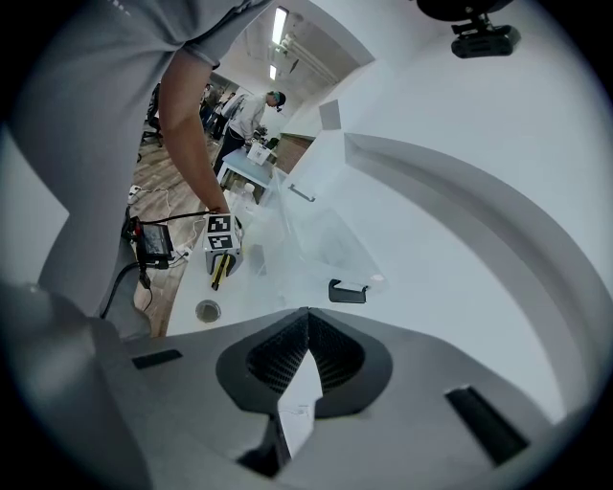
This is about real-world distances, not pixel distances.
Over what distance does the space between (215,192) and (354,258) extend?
0.54 meters

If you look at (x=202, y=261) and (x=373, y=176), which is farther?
(x=373, y=176)

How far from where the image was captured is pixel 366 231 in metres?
0.61

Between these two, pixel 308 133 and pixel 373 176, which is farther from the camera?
pixel 308 133

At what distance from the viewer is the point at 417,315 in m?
0.35

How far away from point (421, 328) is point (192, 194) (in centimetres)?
231.5

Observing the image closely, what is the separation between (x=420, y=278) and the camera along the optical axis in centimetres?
38.1

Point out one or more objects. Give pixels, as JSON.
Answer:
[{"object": "clear box", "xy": [326, 245]}]

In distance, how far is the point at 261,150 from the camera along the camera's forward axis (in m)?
1.45

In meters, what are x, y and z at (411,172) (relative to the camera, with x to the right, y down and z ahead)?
(0.442, -0.298, 0.505)

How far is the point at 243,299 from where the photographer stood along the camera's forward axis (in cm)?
39.1

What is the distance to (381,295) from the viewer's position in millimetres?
463

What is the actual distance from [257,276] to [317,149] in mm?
926

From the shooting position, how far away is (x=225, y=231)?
283 millimetres

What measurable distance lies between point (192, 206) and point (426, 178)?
2.05m

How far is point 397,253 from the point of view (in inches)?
18.58

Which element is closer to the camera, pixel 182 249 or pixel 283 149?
pixel 182 249

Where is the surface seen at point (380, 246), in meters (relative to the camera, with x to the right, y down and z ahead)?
(0.285, 0.015, 0.531)
